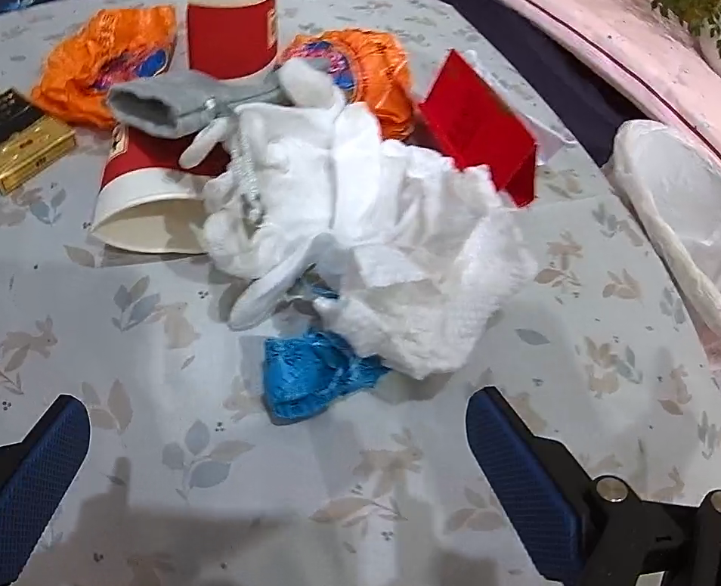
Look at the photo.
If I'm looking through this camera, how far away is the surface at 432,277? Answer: approx. 18.0 cm
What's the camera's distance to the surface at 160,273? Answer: approx. 19.7 cm
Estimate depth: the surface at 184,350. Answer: approx. 18.1 cm
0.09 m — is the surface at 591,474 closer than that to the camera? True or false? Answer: false
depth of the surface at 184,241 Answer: approx. 19.8 cm
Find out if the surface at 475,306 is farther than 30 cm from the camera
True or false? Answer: false
